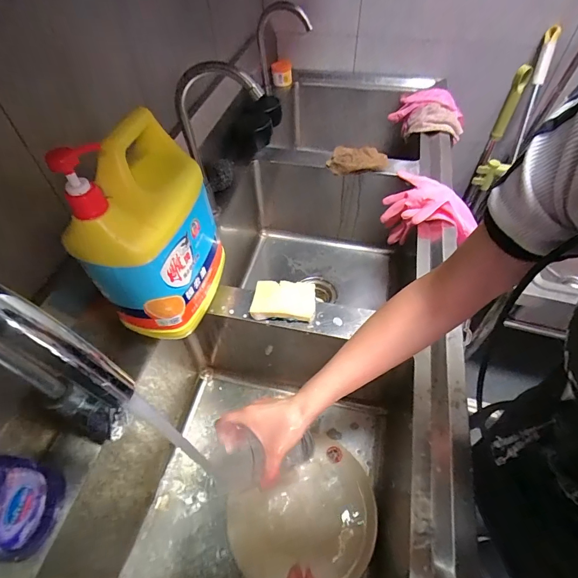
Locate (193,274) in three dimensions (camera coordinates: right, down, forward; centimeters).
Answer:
(-14.2, -2.1, 53.8)

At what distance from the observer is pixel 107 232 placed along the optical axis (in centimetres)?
41.1

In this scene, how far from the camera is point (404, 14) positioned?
3.467 feet

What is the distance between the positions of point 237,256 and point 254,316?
1.672 feet

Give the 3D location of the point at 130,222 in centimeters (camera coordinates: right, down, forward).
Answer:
(-18.7, -7.9, 42.7)

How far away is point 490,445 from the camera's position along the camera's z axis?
1.796 feet

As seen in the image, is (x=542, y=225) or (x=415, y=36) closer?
(x=542, y=225)

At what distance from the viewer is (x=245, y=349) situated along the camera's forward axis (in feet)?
2.42

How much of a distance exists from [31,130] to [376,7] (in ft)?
3.38

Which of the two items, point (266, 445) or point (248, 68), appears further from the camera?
point (248, 68)

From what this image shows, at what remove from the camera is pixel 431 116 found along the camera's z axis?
1012 millimetres

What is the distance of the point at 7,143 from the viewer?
0.41 meters

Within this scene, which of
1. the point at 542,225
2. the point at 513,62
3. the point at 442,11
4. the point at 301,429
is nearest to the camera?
the point at 542,225

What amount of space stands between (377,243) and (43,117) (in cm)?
82.4

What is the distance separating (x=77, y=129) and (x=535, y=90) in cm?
119.4

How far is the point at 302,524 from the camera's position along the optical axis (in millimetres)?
625

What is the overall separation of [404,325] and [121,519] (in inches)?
21.63

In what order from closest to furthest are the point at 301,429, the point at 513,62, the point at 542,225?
the point at 542,225 < the point at 301,429 < the point at 513,62

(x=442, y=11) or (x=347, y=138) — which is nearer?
(x=442, y=11)

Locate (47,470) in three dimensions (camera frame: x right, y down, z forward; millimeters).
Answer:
(-308, 233, 462)

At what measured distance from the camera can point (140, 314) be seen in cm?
51.5

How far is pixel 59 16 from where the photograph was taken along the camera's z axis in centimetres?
51.8

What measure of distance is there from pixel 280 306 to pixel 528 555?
1.554 ft
